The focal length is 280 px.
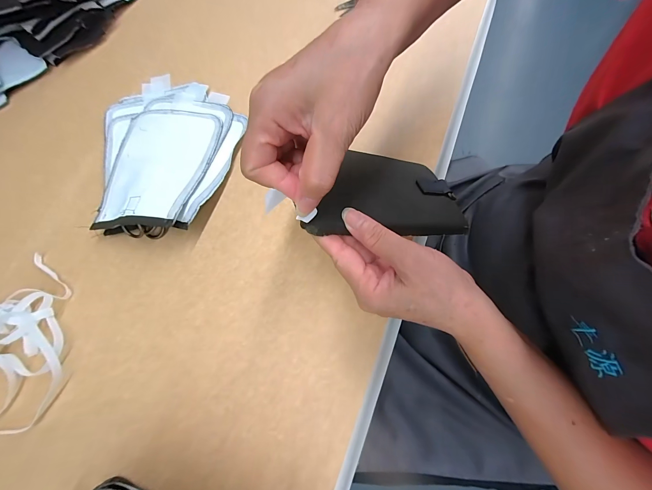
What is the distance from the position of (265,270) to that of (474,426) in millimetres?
328

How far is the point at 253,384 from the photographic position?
0.965 feet

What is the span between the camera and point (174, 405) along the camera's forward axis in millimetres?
292

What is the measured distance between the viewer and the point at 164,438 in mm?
282

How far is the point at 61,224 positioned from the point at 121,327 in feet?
0.539

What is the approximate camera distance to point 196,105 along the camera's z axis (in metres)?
0.403

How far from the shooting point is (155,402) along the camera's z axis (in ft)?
0.965

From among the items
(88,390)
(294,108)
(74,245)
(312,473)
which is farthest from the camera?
(74,245)

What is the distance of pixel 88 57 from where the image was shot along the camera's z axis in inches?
17.00

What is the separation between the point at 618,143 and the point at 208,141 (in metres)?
0.404

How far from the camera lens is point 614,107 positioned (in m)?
0.194

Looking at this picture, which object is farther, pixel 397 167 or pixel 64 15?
pixel 64 15

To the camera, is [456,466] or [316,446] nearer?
[316,446]

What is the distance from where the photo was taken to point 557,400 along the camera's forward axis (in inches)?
7.46

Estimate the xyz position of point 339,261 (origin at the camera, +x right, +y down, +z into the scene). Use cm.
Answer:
(1.1, 1.3, 22.1)

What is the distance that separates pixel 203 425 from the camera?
0.931 feet

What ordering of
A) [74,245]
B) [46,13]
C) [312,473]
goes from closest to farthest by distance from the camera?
1. [312,473]
2. [74,245]
3. [46,13]

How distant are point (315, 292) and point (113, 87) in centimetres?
42.9

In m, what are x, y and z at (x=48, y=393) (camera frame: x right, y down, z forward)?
(-0.295, 0.158, 0.301)

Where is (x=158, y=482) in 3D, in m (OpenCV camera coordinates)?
(-0.160, 0.227, 0.270)

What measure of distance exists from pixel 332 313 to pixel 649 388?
0.760 ft

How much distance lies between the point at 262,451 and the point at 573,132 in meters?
0.391

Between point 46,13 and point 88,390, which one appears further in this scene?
point 46,13
